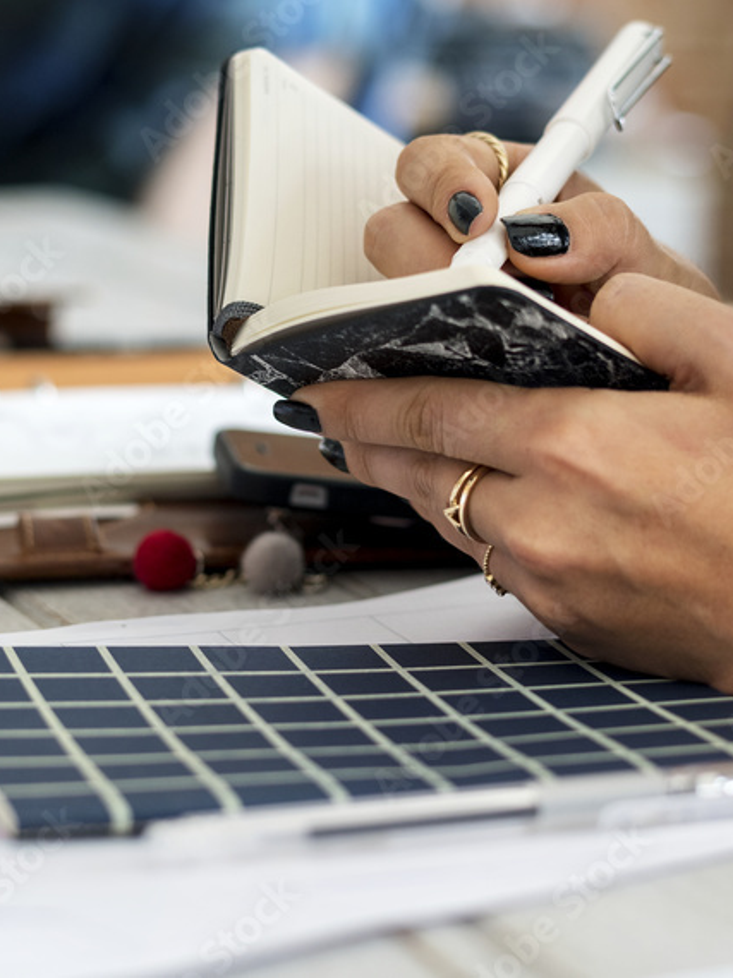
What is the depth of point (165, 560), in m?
0.653
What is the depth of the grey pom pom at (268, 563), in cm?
64.9
